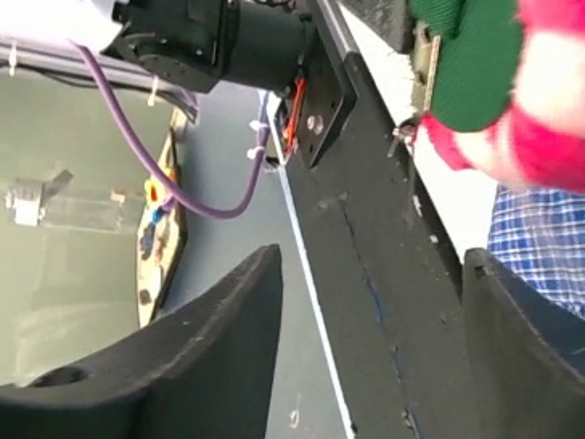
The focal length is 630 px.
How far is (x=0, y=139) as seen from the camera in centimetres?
94.6

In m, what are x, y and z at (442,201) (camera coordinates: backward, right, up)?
(-0.312, 0.076, 0.009)

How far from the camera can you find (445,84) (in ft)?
0.34

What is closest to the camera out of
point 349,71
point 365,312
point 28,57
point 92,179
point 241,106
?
point 365,312

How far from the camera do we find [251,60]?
0.46 meters

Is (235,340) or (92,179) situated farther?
(92,179)

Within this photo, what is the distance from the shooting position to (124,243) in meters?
1.05

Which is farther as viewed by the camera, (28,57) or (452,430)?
(28,57)

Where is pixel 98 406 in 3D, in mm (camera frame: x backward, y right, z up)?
(-59, -17, -16)

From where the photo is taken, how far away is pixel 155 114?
957mm

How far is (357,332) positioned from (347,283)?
0.03 m

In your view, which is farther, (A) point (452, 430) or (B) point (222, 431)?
(A) point (452, 430)

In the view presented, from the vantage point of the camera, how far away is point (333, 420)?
1.270 ft

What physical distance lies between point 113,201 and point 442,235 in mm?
811

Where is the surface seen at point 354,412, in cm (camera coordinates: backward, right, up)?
(-36.5, 3.6, -11.1)

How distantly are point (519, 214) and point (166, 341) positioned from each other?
162mm

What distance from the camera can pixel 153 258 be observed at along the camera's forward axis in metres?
0.89

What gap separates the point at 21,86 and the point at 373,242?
2.337ft

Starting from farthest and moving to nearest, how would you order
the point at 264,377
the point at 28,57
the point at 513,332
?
the point at 28,57 > the point at 264,377 > the point at 513,332

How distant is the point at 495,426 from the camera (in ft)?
0.34

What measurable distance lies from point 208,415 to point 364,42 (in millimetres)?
363

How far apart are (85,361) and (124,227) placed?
38.67 inches

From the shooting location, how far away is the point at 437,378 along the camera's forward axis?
296 mm
